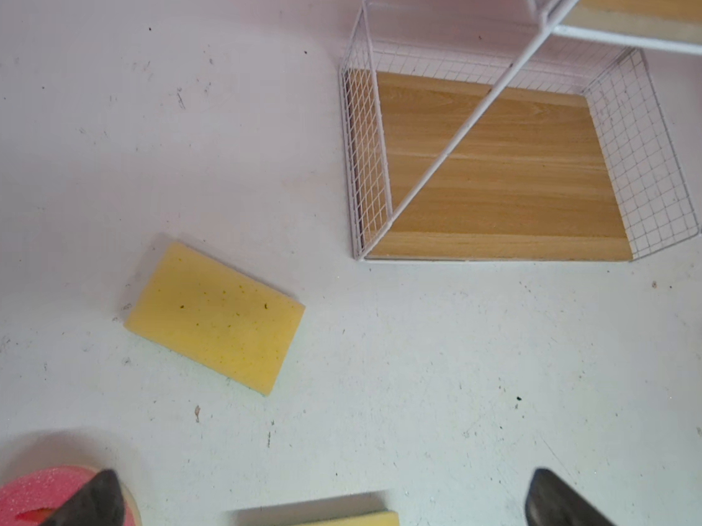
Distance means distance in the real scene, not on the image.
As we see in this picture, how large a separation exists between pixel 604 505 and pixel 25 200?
1.727 ft

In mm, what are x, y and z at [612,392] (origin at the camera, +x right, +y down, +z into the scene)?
(239, 112, 402)

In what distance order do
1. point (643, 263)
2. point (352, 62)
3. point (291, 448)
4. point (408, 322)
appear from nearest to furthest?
point (291, 448)
point (408, 322)
point (352, 62)
point (643, 263)

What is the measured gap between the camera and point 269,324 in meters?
0.313

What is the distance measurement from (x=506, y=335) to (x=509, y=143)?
0.620 feet

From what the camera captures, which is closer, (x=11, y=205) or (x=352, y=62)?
(x=11, y=205)

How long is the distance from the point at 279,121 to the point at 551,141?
29.2 centimetres

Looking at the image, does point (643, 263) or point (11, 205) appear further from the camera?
point (643, 263)

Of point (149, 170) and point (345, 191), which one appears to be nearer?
point (149, 170)

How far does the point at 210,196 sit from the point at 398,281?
0.180 meters

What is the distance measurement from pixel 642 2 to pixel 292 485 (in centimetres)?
32.1

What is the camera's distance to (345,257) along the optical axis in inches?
14.55

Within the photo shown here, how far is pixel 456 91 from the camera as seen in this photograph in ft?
1.475

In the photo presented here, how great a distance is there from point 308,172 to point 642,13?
26.8cm

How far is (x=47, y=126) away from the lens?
0.331m

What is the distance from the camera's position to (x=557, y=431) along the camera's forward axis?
37.5cm

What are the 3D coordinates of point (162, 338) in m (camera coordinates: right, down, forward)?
(-0.135, 0.051, 0.289)

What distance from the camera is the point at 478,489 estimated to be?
34.1 cm

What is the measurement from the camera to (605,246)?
0.438 m

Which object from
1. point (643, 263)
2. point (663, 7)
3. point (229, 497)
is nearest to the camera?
point (663, 7)

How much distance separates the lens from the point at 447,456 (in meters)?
0.341

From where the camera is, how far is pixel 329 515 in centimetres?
30.4

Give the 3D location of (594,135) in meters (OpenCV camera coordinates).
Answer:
(0.271, -0.134, 0.487)
